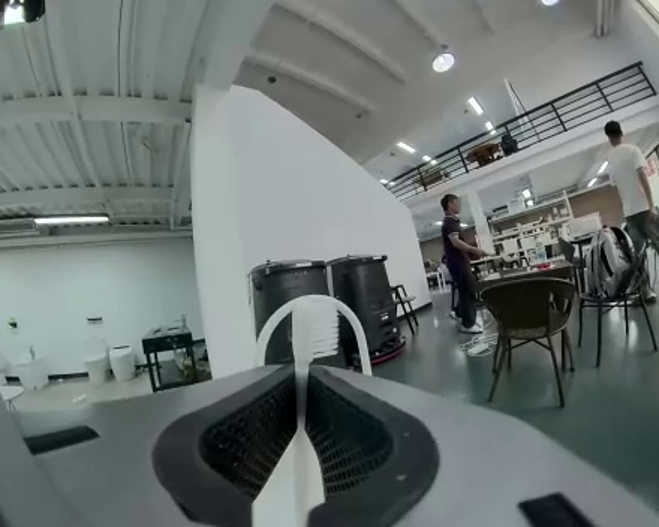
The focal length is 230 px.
Which one is more distant from the lens: the spot at pixel (497,220) or the spot at pixel (161,256)? Reply in plain English.
Answer:
Probably the spot at pixel (497,220).
Which one is more distant from the lens: the spot at pixel (477,184) or the spot at pixel (108,268)? Reply in plain English.
Answer:
Probably the spot at pixel (477,184).
Which one is more distant from the lens: the spot at pixel (143,228) or the spot at pixel (376,69)? Reply in plain English.
Answer:
Probably the spot at pixel (376,69).
